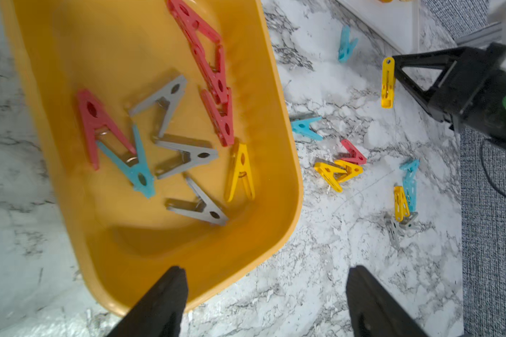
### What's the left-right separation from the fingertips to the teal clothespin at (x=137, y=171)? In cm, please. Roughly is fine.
10 cm to the left

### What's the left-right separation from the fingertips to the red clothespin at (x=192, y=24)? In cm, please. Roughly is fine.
6 cm to the left

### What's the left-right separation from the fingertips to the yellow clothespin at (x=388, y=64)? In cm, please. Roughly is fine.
15 cm to the right

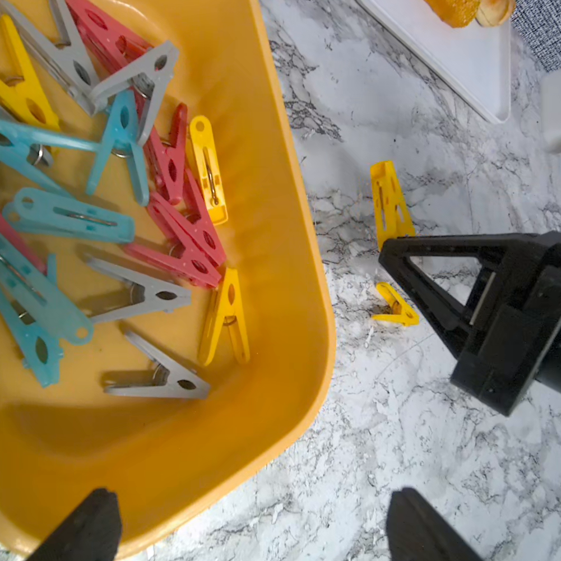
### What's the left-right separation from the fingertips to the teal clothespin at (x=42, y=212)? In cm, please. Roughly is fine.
8 cm to the left

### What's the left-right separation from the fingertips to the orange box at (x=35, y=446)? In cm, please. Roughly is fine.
9 cm to the left

